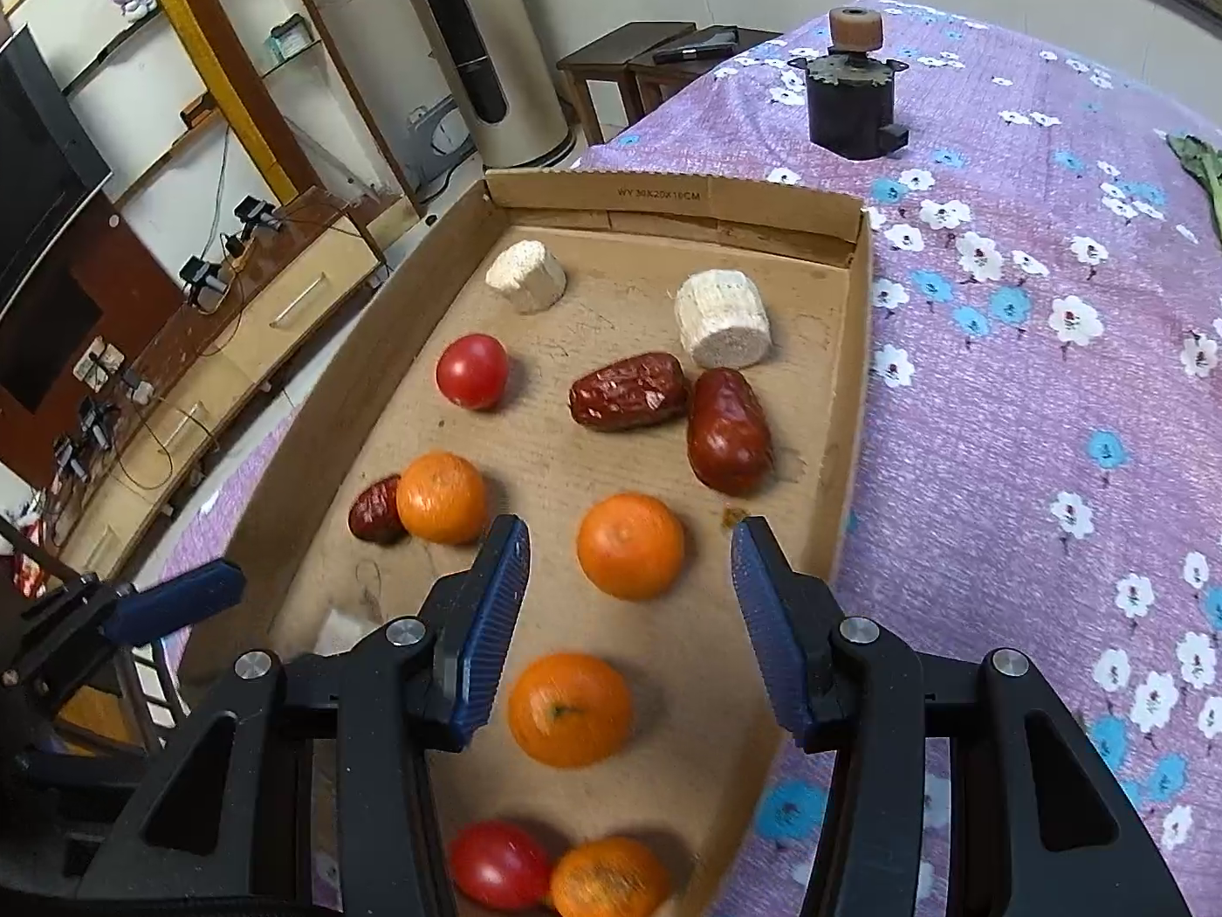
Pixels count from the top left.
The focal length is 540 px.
(1) I'm curious how wide the tomato at pixel [472, 369] is. I need it in cm. Format: JSON
Solution: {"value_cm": 2.9}
(2) How wide should I open the fingers to get around the orange at pixel [628, 535] (cm)? Format: JSON
Solution: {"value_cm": 3.2}
(3) Which one's further back, the orange at pixel [628, 535] or the tomato at pixel [472, 369]? Format: JSON
Solution: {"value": "tomato"}
(4) For the log: distance between the tomato at pixel [472, 369] and the orange at pixel [628, 535] (cm)? Format: JSON
Solution: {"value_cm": 9.4}
(5) Give the depth of the cardboard tray at pixel [628, 236] relative to the camera. I need it in cm. Format: JSON
Solution: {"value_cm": 27.5}
